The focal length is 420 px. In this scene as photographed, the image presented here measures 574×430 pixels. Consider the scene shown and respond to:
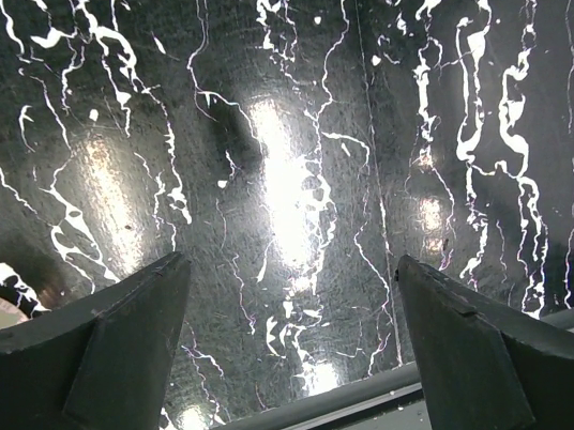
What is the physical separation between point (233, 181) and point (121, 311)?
0.669 feet

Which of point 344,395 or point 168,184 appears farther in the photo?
point 344,395

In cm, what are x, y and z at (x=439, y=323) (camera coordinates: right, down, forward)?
(4.0, 2.8, 10.8)

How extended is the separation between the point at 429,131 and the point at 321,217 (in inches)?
4.11

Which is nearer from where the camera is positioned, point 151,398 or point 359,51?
point 151,398

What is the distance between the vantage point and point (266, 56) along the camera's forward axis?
0.889 ft

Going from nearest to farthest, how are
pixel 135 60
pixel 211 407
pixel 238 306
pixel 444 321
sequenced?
pixel 444 321
pixel 135 60
pixel 238 306
pixel 211 407

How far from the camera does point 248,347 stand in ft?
1.081

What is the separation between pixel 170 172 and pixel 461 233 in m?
0.233

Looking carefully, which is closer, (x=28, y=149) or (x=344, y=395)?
(x=28, y=149)

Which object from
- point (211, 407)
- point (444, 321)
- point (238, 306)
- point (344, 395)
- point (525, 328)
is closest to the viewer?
point (525, 328)

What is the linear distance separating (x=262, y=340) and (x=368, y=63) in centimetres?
22.2

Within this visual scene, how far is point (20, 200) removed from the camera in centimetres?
26.7

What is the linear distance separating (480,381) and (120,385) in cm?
7.6

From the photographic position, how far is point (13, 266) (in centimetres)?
27.8

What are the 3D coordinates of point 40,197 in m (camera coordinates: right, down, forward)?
(-0.157, -0.011, 0.269)

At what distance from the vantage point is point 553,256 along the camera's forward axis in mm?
366

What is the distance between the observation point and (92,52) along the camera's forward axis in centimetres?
25.1

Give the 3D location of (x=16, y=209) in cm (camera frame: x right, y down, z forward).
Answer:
(-17.1, -0.4, 26.8)

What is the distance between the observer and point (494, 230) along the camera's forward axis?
1.133 feet

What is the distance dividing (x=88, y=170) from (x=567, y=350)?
27.2cm

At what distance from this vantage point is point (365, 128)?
0.978ft

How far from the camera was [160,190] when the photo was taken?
0.282 meters
